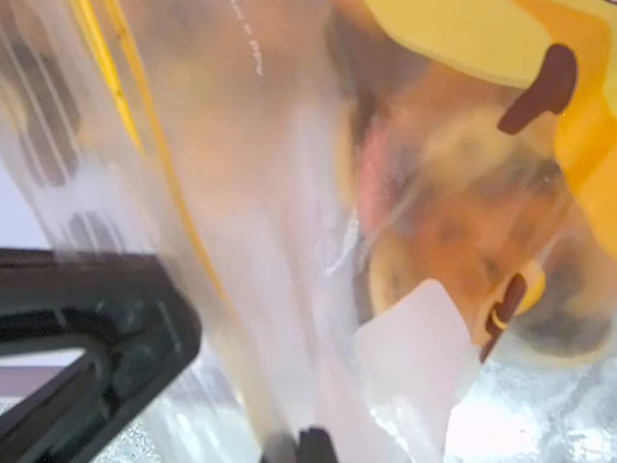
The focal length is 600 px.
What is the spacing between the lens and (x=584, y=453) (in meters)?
0.233

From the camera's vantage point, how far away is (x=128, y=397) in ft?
0.319

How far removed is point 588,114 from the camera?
0.559 ft

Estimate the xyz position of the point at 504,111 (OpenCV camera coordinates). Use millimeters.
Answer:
(55, -32, 166)

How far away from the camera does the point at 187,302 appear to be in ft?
0.318

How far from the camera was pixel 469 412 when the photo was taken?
24.1cm

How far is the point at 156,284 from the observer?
93mm

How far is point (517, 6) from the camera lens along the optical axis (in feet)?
0.516

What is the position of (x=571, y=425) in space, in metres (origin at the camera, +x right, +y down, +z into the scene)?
(0.094, 0.063, 0.232)

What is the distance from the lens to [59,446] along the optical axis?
0.317ft
